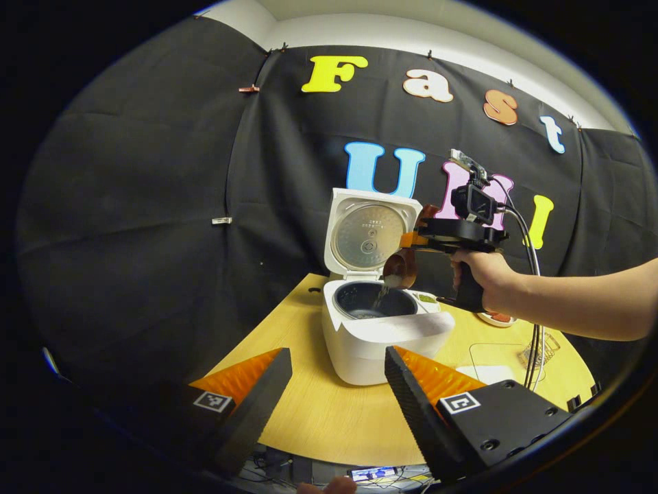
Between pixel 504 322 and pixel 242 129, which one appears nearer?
pixel 504 322

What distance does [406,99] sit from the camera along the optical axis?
0.694 meters

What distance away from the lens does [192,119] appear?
541 millimetres

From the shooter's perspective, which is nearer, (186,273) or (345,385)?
(345,385)

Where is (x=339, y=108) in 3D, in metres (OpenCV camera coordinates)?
(0.039, -0.666, 0.757)

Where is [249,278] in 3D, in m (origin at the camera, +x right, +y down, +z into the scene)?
(-0.382, 0.171, 0.989)

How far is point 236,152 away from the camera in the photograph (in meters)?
0.814

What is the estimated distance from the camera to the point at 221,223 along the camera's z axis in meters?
0.854

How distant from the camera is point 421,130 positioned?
2.386ft

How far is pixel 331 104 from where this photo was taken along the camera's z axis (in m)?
0.754

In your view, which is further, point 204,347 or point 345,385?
point 204,347

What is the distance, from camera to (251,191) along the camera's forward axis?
0.889 metres

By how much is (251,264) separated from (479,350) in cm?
98.3

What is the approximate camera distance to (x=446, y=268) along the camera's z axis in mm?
850

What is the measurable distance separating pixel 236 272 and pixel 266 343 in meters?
0.590

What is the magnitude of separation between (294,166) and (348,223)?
1.653ft

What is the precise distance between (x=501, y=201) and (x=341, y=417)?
1.038m

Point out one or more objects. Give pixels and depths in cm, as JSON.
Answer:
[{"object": "rice cooker", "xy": [376, 329], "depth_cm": 33.4}, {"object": "dark inner pot", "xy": [369, 299], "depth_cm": 58.3}, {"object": "lid", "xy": [369, 233], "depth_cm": 54.1}, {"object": "tabletop", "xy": [321, 411], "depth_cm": 29.1}]
